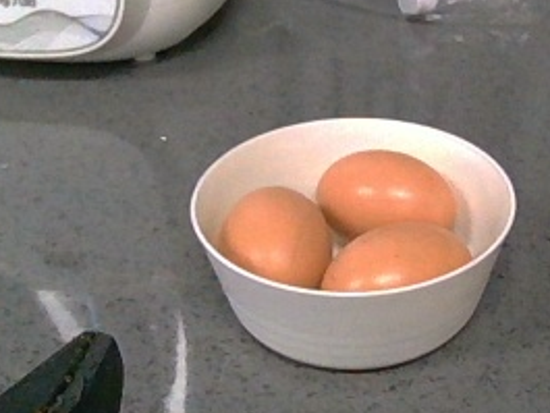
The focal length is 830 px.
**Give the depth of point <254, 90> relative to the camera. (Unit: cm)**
Roughly 50.2cm from the viewpoint.

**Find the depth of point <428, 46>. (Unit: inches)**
I'd estimate 21.6in.

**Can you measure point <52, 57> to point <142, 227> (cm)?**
Estimated: 17.0cm.

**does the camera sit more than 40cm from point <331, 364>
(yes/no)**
No.

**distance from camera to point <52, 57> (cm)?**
I'd estimate 50.3cm.

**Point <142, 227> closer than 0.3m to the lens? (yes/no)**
No.

